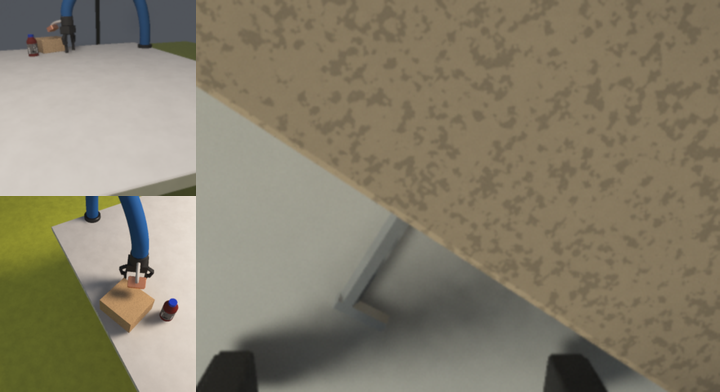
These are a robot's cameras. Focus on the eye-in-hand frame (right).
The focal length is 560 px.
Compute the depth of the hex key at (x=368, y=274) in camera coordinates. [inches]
Depth: 5.0 in.
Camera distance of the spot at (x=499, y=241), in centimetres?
Roughly 4.9 cm from the viewpoint.
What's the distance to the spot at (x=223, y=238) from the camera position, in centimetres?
I'd say 12.5 cm.
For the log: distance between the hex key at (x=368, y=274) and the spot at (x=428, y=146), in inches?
It's about 3.4 in.
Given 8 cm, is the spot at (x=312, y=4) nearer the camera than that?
yes
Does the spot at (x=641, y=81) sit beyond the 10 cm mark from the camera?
no
